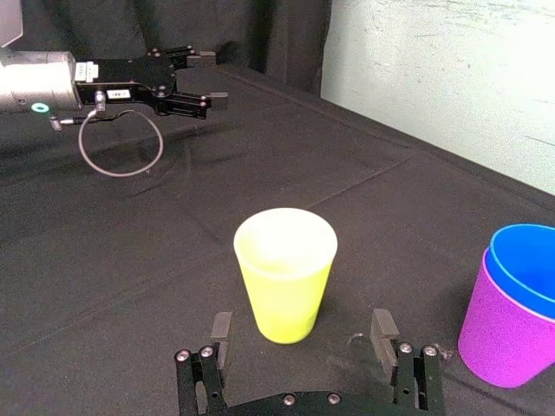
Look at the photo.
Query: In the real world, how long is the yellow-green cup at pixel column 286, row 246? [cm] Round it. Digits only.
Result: 9
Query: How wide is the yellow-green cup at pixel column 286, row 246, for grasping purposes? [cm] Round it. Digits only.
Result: 6
